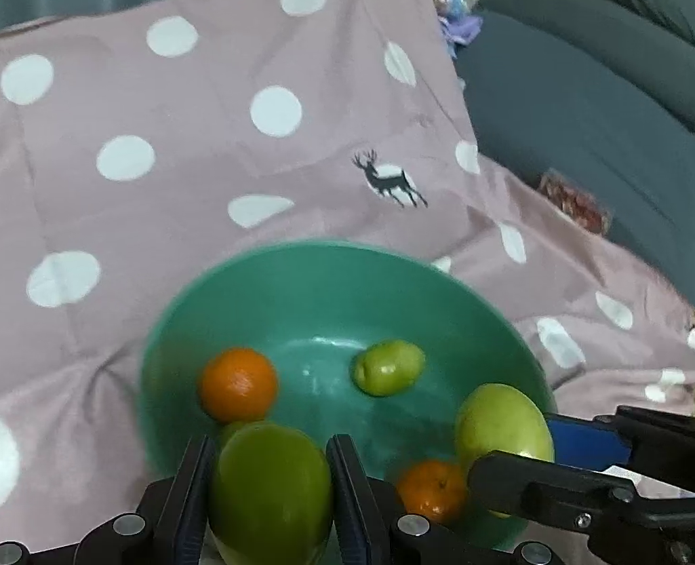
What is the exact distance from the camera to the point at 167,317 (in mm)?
189

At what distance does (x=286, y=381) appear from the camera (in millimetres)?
260

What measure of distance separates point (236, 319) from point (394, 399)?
0.382 ft

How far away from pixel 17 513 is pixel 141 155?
1.328 feet

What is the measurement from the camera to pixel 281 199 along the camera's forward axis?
0.43 meters

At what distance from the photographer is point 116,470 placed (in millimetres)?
173

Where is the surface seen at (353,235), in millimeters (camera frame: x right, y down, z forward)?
(7, -46, 410)

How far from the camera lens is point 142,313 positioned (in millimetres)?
283

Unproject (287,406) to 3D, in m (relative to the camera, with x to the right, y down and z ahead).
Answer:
(-0.036, 0.076, 0.247)

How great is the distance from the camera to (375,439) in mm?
246

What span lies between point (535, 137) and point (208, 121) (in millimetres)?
497

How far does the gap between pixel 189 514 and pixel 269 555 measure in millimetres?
22

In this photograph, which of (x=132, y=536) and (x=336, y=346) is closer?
(x=132, y=536)

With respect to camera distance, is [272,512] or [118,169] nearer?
[272,512]

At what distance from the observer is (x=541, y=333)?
0.38 meters

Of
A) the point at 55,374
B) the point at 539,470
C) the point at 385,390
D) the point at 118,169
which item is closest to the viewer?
the point at 539,470

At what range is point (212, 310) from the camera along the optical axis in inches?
8.82

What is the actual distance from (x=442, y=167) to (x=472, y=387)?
0.39 metres

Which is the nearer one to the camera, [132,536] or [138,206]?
[132,536]

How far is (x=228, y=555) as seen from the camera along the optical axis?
0.277ft

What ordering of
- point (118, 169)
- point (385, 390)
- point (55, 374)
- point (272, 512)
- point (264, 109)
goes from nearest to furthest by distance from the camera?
1. point (272, 512)
2. point (55, 374)
3. point (385, 390)
4. point (118, 169)
5. point (264, 109)

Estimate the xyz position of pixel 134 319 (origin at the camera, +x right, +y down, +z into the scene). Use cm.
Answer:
(-15.5, 2.5, 27.7)

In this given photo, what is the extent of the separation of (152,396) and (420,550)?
0.458 ft
